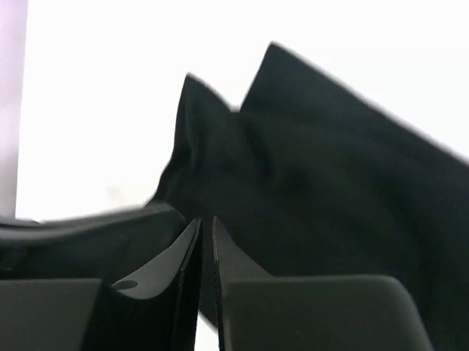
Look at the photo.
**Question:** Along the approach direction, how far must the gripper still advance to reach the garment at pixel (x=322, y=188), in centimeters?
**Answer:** 4.1 centimeters

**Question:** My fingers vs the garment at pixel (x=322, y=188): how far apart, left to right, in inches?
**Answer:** 2.8 inches to the right

